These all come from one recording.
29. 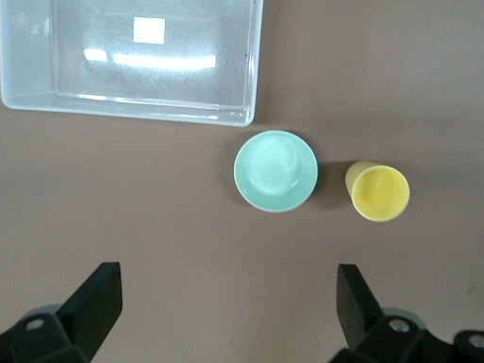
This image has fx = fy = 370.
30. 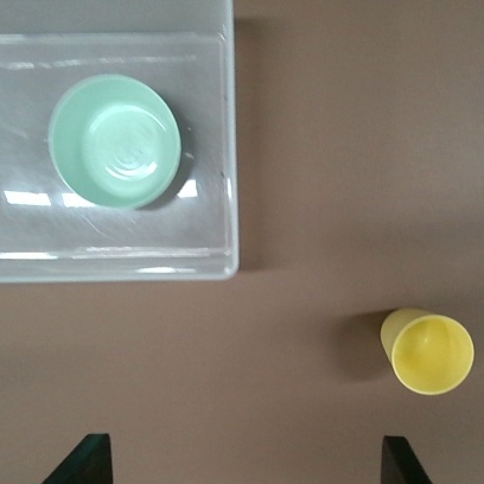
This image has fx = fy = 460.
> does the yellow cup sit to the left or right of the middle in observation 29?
right
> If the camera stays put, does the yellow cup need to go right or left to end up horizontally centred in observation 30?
left
